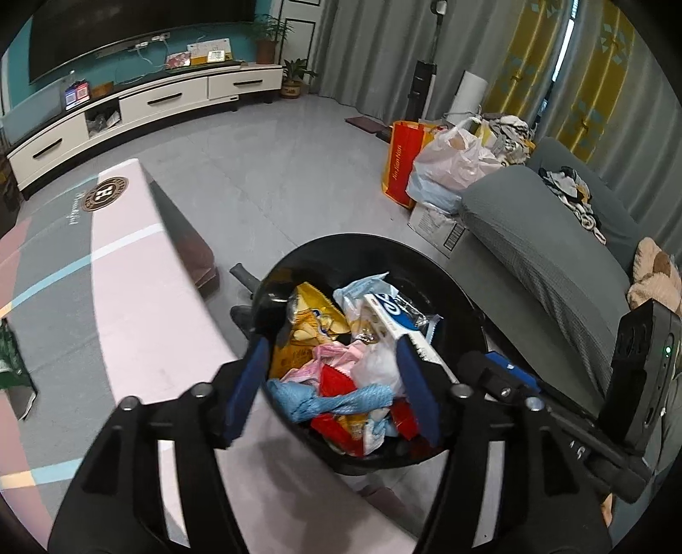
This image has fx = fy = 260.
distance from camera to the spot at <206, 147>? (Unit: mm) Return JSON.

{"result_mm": 1180}

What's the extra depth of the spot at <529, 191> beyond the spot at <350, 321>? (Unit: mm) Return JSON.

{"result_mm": 295}

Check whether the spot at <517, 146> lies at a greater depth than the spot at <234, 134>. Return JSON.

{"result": false}

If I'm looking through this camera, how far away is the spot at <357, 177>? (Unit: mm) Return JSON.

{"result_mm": 1188}

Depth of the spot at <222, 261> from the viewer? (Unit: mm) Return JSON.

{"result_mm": 755}

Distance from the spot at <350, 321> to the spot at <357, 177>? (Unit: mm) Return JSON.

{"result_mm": 1026}

